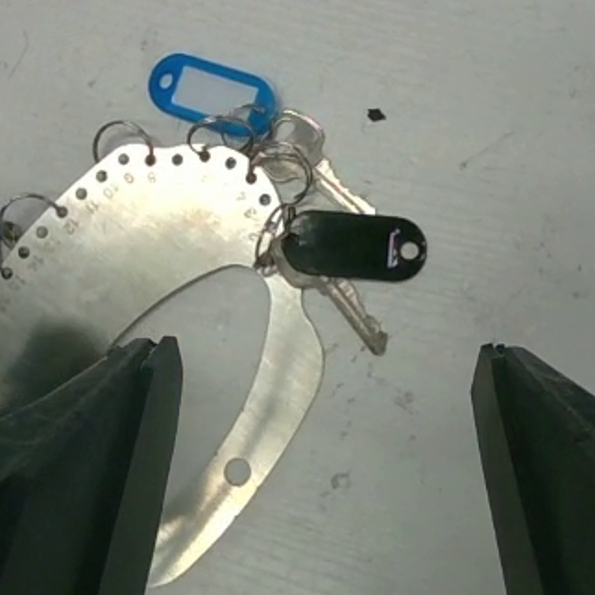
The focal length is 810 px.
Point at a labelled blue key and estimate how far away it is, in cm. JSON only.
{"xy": [200, 89], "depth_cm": 28.9}
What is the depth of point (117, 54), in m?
0.294
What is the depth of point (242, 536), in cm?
26.8
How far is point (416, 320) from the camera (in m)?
0.270
